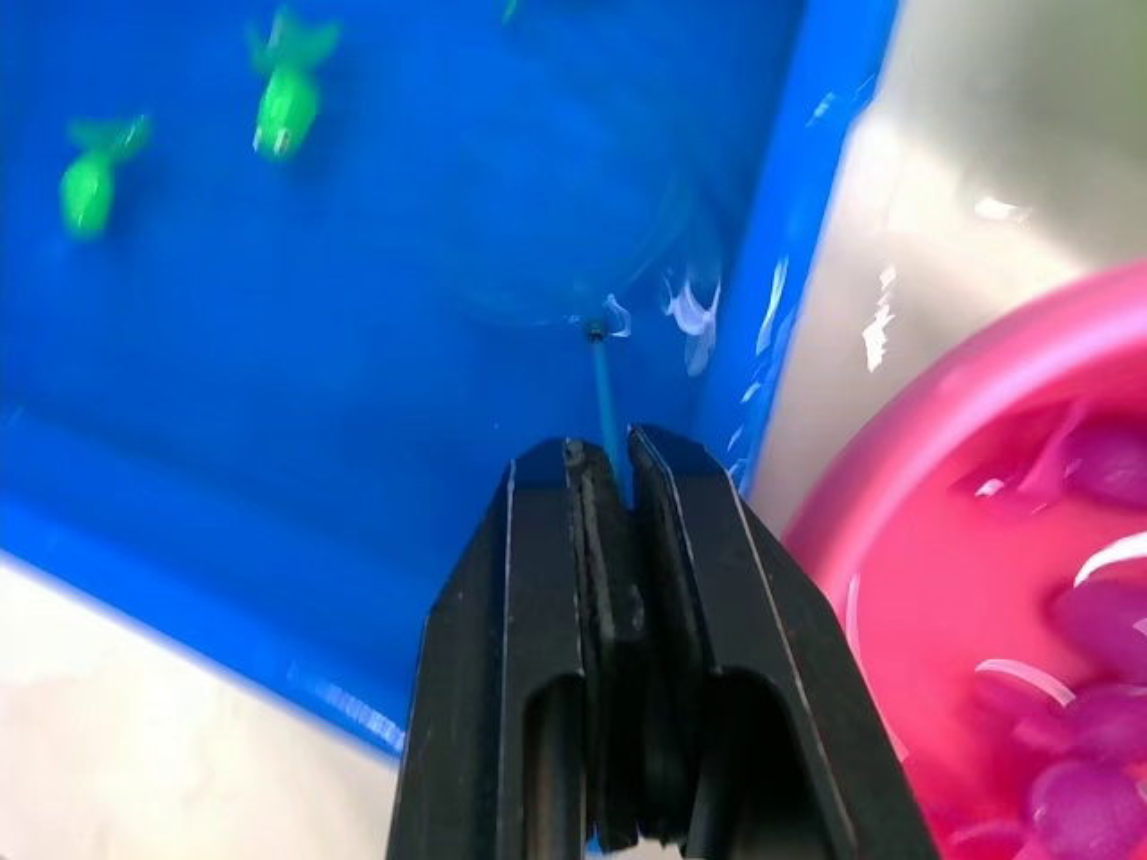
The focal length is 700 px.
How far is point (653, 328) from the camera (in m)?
0.163
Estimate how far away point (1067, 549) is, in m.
0.140
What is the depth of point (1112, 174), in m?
0.156
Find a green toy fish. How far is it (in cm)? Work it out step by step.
Pixel: (110, 144)
Endpoints: (93, 235), (110, 123)
Span in the image = √((110 - 93)² + (235 - 123)²) = 113 px
Actual span ≈ 3.5 cm
Depth = focal length · actual span / span in the image = 700 · 3.5 / 113 = 21.7 cm
